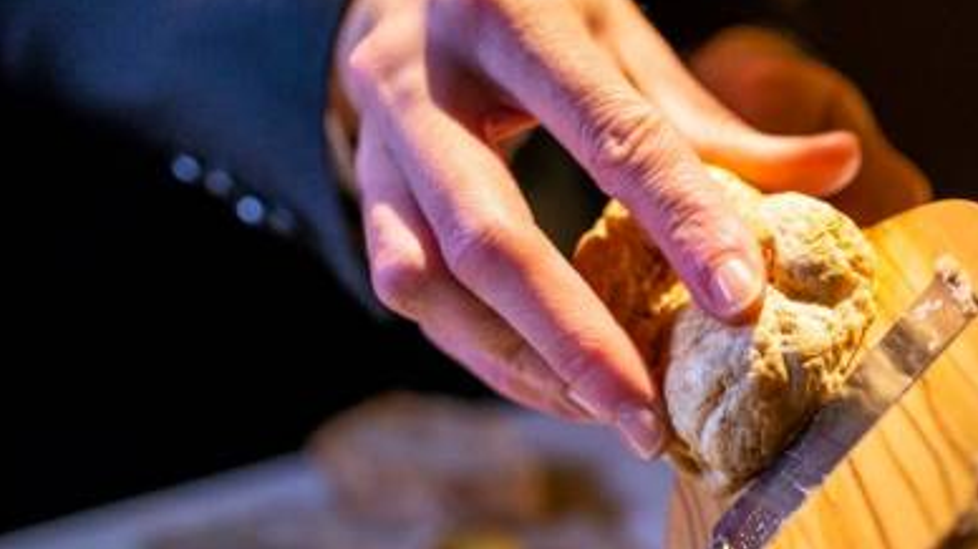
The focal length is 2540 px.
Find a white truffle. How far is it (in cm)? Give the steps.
Pixel: (757, 353)
Opposite edges: (664, 389), (865, 237)
Span in the image = √((865 - 664)² + (389 - 237)²) = 252 px
True span ≈ 5.3 cm
Depth = focal length · true span / span in the image = 2540 · 5.3 / 252 = 53.4 cm
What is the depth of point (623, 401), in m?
0.54
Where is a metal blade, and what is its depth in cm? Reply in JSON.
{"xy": [845, 424], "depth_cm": 51.9}
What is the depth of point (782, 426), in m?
0.53
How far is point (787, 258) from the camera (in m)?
0.54
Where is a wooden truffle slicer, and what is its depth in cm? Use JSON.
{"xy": [896, 449], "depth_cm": 49.5}
